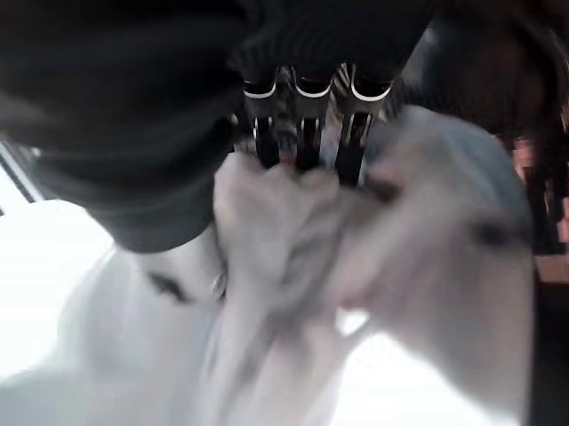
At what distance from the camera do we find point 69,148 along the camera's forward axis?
0.054 meters

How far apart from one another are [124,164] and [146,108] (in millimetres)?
16

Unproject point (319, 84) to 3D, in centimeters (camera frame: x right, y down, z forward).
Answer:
(1.8, -5.4, 10.7)

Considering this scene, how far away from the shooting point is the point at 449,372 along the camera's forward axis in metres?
0.098

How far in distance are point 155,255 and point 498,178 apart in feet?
0.482

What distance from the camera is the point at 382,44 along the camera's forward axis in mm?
70

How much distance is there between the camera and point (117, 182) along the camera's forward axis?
66mm

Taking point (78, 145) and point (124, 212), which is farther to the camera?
point (124, 212)

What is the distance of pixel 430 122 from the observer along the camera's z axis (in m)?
0.131

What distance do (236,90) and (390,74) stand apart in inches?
2.16

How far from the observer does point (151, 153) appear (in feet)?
0.201

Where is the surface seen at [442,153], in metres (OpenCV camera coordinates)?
(0.076, -0.032, 0.125)

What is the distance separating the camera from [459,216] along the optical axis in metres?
0.117

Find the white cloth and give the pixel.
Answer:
[302,284]

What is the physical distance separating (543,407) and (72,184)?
6.65 inches

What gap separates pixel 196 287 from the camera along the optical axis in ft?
0.352

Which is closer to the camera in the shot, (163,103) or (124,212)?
(163,103)

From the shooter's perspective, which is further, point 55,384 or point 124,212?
point 55,384
